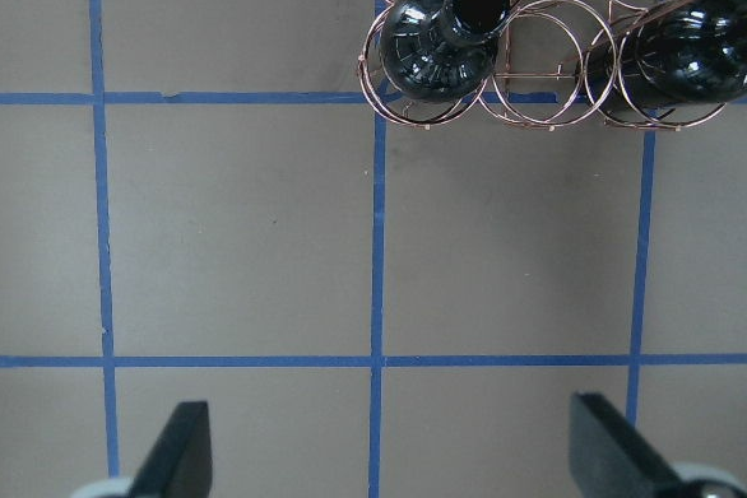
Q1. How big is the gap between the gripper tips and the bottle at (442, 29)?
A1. 19.1cm

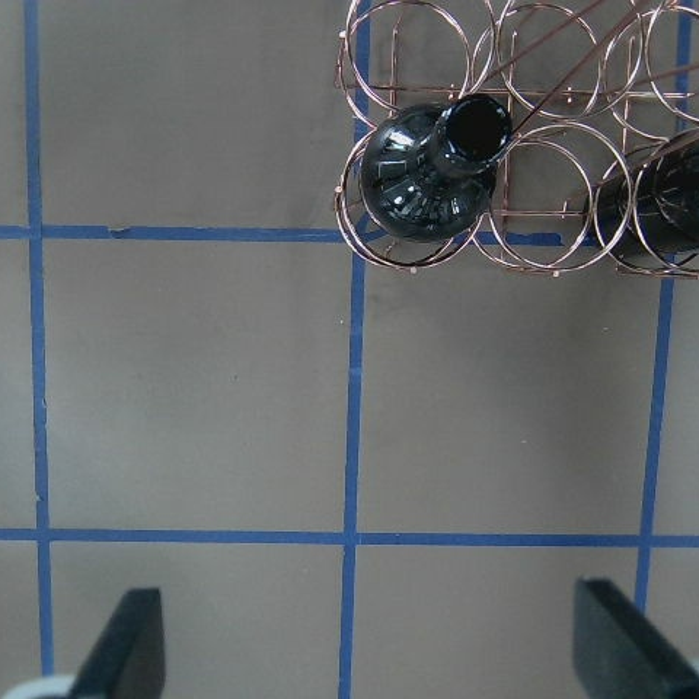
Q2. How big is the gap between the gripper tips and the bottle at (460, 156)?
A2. 16.8cm

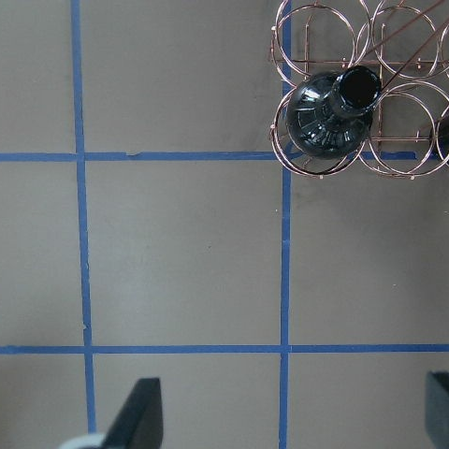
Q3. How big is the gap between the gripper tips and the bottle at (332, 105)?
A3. 19.1cm

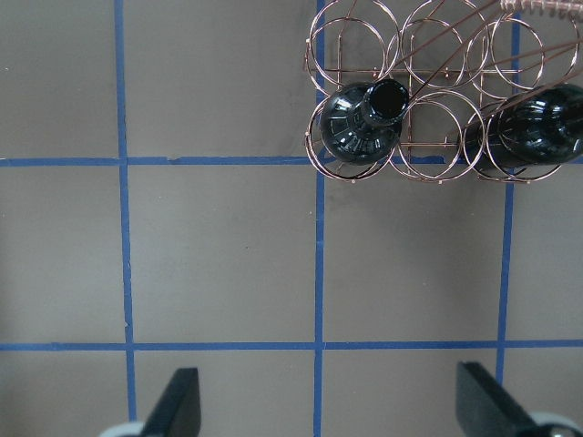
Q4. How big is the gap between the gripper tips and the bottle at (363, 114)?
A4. 19.3cm

